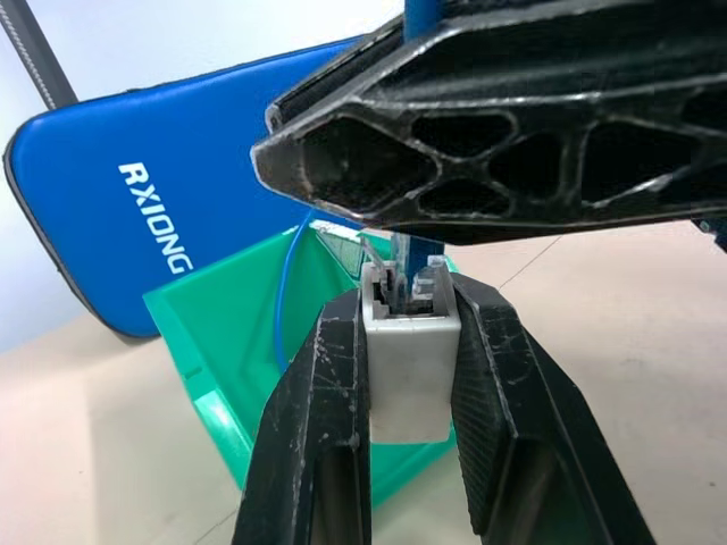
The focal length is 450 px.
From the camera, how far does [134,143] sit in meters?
0.34

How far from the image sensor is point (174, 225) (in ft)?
1.19

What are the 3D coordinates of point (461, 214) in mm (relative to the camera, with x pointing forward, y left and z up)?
(61, -13, 8)

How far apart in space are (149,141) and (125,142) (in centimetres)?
1.7

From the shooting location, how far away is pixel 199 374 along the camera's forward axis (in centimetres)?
17.6

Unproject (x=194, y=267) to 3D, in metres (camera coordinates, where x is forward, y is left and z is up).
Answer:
(0.376, 0.141, 0.005)

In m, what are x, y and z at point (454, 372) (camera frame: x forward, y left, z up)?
(0.081, -0.016, -0.018)

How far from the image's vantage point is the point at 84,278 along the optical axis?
13.11 inches

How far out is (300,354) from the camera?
0.07m

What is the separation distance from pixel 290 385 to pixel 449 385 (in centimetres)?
3.2

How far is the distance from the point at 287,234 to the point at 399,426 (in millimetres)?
219

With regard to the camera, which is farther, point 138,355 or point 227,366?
point 138,355

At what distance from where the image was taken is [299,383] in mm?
65

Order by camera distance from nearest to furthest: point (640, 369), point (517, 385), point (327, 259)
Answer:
1. point (517, 385)
2. point (640, 369)
3. point (327, 259)

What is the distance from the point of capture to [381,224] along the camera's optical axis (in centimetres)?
6.4

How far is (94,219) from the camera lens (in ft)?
1.08

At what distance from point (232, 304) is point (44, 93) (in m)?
0.34

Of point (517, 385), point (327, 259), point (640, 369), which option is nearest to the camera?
point (517, 385)

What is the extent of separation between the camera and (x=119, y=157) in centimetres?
33.4

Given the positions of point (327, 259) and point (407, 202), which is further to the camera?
point (327, 259)

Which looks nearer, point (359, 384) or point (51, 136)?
point (359, 384)

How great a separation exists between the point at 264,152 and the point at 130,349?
374 mm
